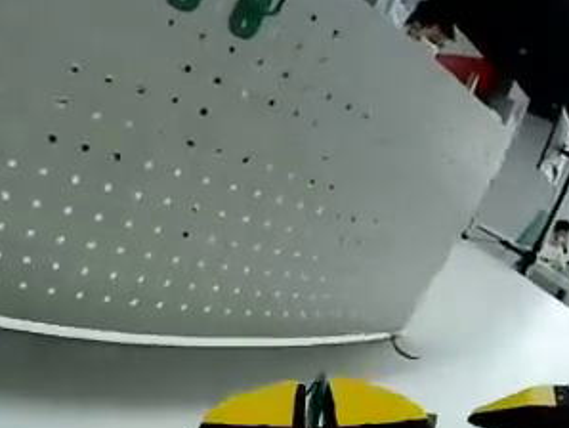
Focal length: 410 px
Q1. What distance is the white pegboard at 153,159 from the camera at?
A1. 295 millimeters

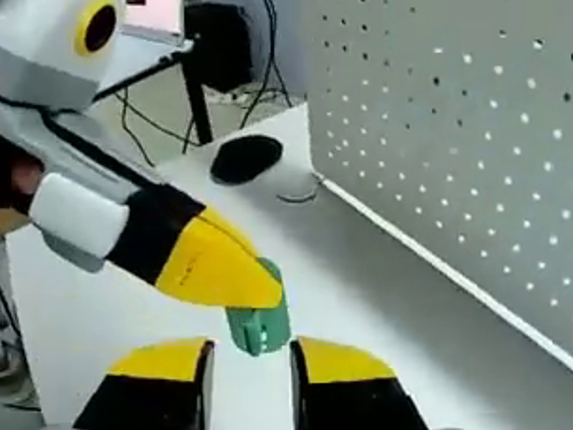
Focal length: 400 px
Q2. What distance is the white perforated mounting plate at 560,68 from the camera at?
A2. 188 millimeters

